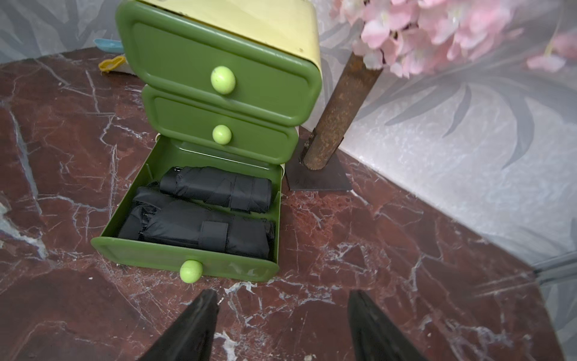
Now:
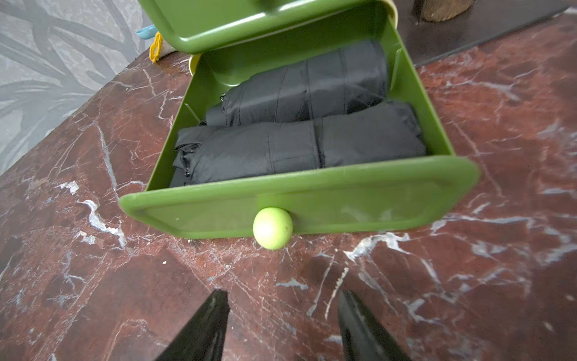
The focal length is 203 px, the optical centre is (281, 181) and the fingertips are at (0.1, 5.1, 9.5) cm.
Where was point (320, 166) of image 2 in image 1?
[225, 246]
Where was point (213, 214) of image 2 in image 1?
[153, 256]
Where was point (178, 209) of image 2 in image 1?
[130, 250]
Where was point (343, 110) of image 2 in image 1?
[246, 210]
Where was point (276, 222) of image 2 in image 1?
[194, 269]
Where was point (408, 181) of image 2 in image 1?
[259, 265]
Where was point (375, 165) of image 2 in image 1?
[246, 257]
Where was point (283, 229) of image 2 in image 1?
[197, 274]
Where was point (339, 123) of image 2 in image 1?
[240, 225]
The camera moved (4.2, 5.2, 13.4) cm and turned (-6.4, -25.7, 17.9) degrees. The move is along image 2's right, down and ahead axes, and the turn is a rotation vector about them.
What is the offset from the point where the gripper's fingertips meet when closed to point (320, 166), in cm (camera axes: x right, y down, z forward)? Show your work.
In image 1: (225, 246)
Lens distortion: small, but non-square pixels can throw off triangulation
Depth: about 11.4 cm
Right of the camera = (x - centre x) * depth / focal length = (320 - 281) * 11.4 / 203 = 2.2 cm
Down from the camera = (y - centre y) * depth / focal length = (166 - 181) * 11.4 / 203 = -0.8 cm
Offset = (right, down, depth) - fingertips = (2.2, -0.8, 11.4) - (0.1, 5.1, 9.5) = (2.1, -5.9, 1.9) cm
Between the fingers? no
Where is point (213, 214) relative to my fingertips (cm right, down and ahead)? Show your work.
In image 1: (153, 256)
Lens distortion: small
With the camera's turn undone = (153, 256) rotated by (6.4, 25.7, -17.9) degrees = (279, 240)
Parallax in x = 279 - 213 = 66 px
Pixels from centre = 279 - 281 = -2 px
Depth = (focal length * move right - pixels from centre * move ahead) / parallax = (203 * 4.2 - (-2) * 13.4) / 66 = (852.6 - (-26.8)) / 66 = 879.4 / 66 = 13.3 cm
Right of the camera: about -4.5 cm
Down from the camera: about 2.0 cm
Offset = (right, down, depth) - fingertips = (-4.5, 2.0, 13.3) - (0.1, 5.1, 9.5) = (-4.6, -3.1, 3.8) cm
Between the fingers? no
